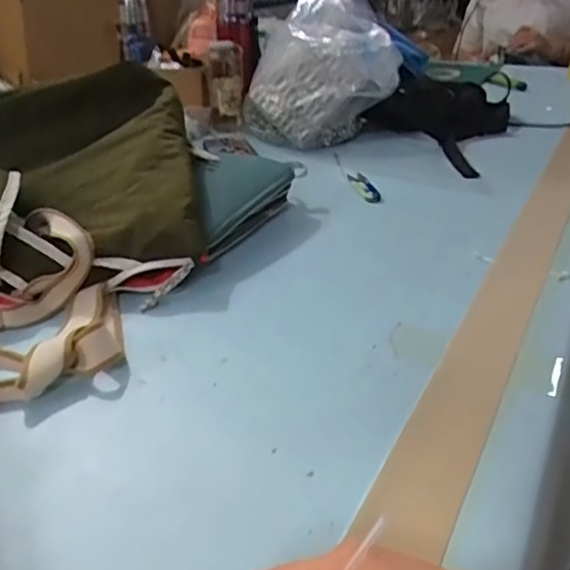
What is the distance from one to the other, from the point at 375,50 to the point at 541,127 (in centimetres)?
39.1

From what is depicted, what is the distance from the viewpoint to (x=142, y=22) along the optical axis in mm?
1087

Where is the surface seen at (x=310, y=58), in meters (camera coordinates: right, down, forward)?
(0.037, -0.328, 0.862)

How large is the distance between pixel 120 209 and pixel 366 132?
538mm

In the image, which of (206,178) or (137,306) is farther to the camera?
(206,178)

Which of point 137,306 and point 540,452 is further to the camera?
point 137,306

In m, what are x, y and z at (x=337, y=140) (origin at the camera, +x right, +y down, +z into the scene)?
(0.085, -0.234, 0.966)

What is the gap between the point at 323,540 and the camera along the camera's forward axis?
0.368 meters

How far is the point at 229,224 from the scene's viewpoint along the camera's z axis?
2.205 ft

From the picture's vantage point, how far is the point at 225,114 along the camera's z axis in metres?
1.013

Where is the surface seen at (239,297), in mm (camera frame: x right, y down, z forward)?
(-47, 13, 609)

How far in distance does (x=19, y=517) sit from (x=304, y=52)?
0.712 m

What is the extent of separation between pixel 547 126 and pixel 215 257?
0.696m

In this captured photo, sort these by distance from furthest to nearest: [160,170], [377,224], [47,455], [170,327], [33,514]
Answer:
[377,224] → [160,170] → [170,327] → [47,455] → [33,514]

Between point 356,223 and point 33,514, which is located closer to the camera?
point 33,514

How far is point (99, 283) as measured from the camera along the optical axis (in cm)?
60.0

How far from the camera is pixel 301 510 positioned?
0.386m

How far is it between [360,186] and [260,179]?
174 millimetres

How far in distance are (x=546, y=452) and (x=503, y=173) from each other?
736 millimetres

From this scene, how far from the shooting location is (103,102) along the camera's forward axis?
2.444 feet

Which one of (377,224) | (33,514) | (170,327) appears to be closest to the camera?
(33,514)

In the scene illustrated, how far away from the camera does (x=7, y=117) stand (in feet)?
2.495

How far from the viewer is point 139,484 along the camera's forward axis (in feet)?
1.331
